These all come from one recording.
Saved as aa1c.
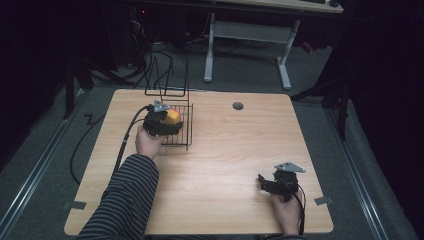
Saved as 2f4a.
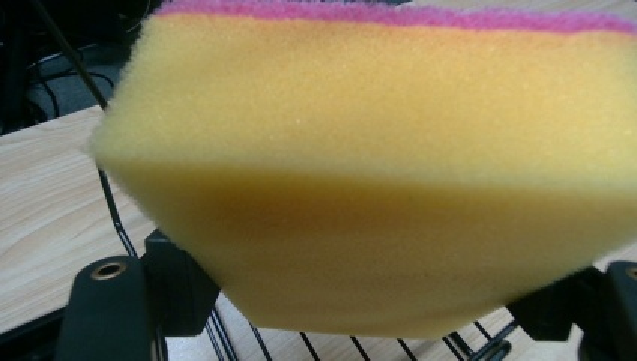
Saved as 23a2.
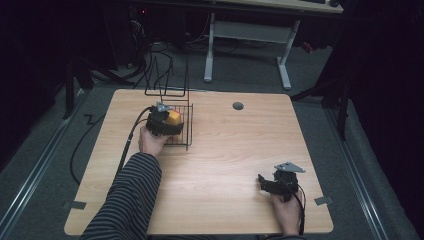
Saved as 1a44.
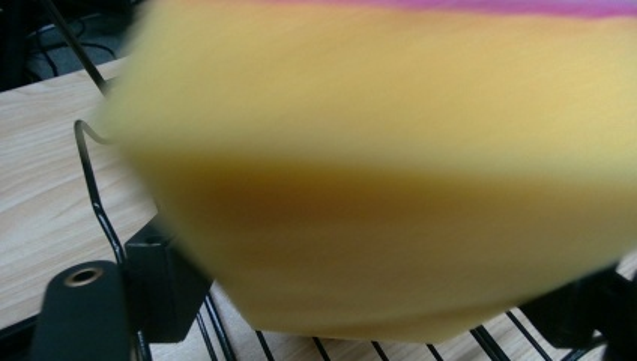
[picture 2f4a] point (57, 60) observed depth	140 centimetres
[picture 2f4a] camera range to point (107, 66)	137 centimetres
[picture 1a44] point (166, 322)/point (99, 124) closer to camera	point (166, 322)
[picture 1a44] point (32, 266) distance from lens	17 centimetres
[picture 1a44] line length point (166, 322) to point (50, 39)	173 centimetres
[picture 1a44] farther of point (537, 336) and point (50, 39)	point (50, 39)
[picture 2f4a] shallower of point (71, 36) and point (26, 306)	point (26, 306)
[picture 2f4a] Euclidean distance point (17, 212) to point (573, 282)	30 centimetres
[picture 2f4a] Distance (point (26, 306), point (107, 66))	149 centimetres
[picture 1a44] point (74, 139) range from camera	22 centimetres
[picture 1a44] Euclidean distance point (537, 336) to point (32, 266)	25 centimetres
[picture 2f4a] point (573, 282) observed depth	7 centimetres
